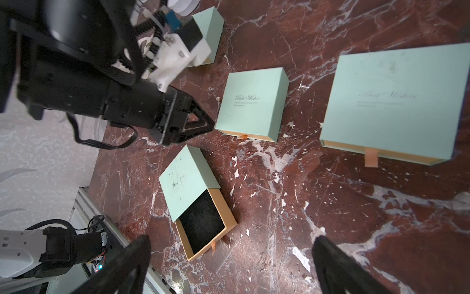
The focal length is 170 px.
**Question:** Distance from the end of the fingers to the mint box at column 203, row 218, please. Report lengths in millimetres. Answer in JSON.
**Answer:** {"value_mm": 184}

